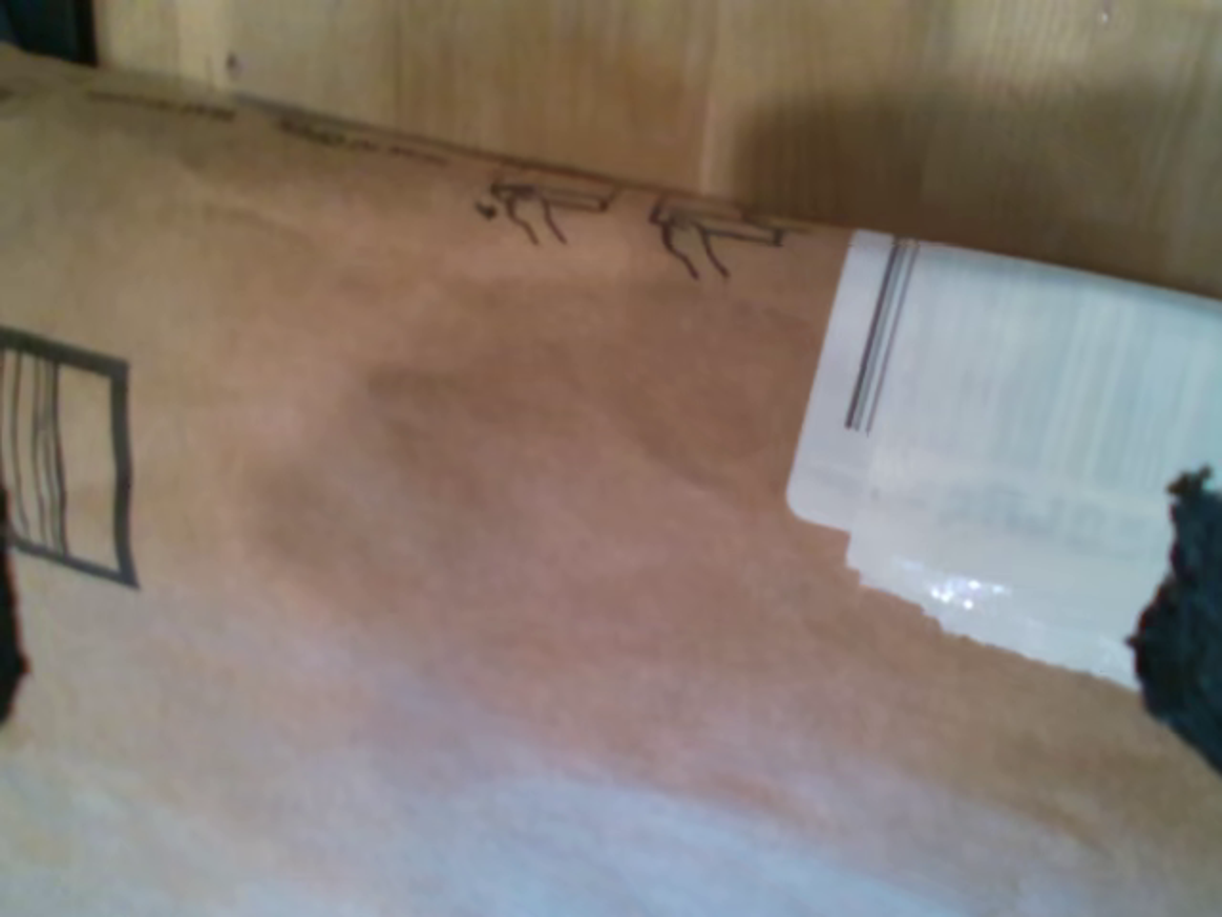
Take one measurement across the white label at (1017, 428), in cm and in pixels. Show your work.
Real size ≈ 4.6 cm
Opposite edges: (965, 634), (1059, 268)
Apparent size = √((1059 − 965)² + (634 − 268)²) = 378 px
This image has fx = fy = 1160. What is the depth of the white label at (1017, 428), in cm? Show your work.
Distance = focal length × real size / apparent size = 1160 × 4.6 / 378 = 14.1 cm
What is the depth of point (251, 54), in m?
0.262
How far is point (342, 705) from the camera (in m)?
0.183
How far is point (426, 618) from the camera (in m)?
0.169
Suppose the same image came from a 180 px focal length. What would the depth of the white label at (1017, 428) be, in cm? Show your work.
Distance = focal length × real size / apparent size = 180 × 4.6 / 378 = 2.2 cm
